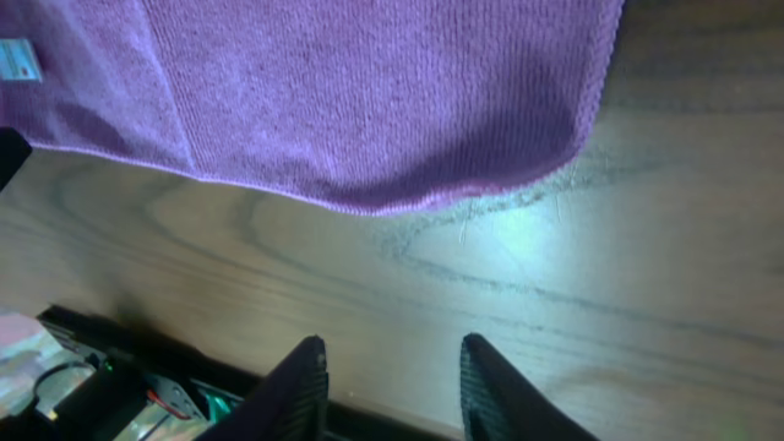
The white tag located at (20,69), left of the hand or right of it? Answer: Looks like left.
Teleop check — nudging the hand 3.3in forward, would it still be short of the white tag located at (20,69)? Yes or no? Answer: Yes.
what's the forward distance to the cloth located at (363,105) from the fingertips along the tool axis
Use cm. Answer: Around 7.8cm forward.
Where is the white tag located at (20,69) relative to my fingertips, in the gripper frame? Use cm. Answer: You'd move 19.7cm left, 5.6cm up and 15.1cm forward.
